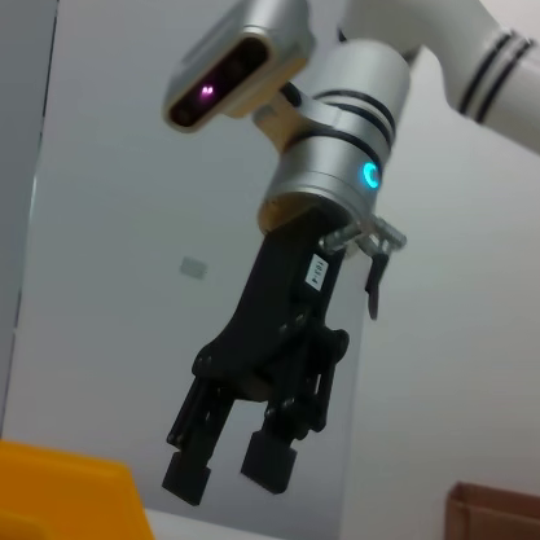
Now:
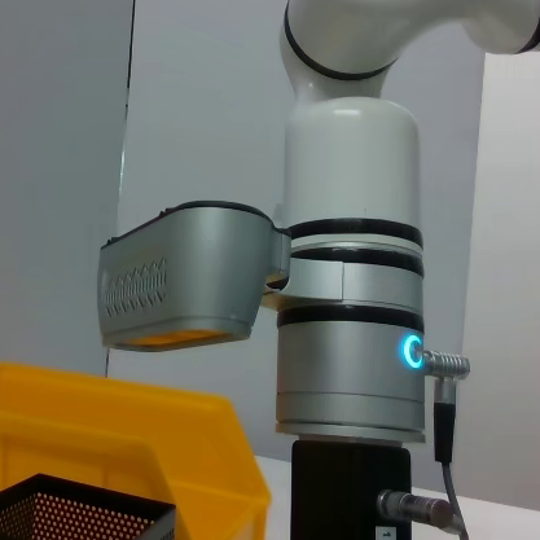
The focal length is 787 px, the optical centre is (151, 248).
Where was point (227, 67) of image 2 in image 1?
[140, 118]
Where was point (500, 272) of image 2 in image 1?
[390, 319]
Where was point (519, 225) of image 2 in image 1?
[409, 275]
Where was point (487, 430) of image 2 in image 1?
[373, 472]
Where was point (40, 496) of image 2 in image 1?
out of view
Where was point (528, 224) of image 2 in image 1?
[417, 274]
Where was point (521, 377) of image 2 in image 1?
[405, 421]
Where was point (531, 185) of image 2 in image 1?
[421, 238]
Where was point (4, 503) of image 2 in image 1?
out of view
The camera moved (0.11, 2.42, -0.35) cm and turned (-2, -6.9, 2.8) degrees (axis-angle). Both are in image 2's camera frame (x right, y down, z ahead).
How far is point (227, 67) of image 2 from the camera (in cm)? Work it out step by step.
Match in image 1: (140, 118)
Lens distortion: small
With the camera's turn undone = (140, 118) rotated by (2, 6.9, -2.8) degrees = (228, 87)
Parallax in y = 87 - 67 = 20 px
Pixels from centre = 87 - 248 = -161 px
Depth = (focal length * move down - pixels from centre * move ahead) / parallax = (787 * 2.42 - (-161) * (-0.35)) / 20 = (1904.54 - 56.35) / 20 = 1848.19 / 20 = 92.4 cm
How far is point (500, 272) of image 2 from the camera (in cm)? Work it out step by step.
Match in image 1: (390, 319)
Lens distortion: small
With the camera's turn undone = (390, 319) rotated by (2, 6.9, -2.8) degrees = (500, 279)
Parallax in y = 279 - 272 = 7 px, too small to triangulate
Depth ≈ 254.3 cm
